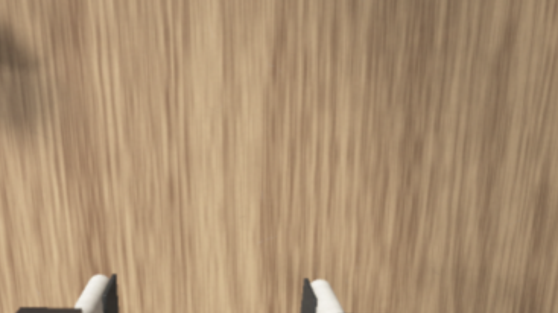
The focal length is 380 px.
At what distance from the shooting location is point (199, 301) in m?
0.246

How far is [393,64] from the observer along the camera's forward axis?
0.901 ft

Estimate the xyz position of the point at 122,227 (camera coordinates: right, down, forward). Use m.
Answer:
(-0.100, 0.045, 0.227)

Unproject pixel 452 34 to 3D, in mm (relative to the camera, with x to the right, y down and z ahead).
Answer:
(108, -77, 286)

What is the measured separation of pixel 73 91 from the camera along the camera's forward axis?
8.38 inches

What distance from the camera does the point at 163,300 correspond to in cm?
23.8

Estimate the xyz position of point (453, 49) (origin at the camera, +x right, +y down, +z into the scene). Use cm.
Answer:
(11.0, -6.8, 28.7)

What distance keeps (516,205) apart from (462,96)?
9.4cm

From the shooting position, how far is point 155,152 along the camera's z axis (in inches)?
9.07

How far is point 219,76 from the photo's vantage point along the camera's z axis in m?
0.240

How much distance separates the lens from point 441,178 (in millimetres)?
294

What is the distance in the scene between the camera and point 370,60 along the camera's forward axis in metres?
0.269

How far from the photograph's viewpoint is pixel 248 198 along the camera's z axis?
0.251 meters
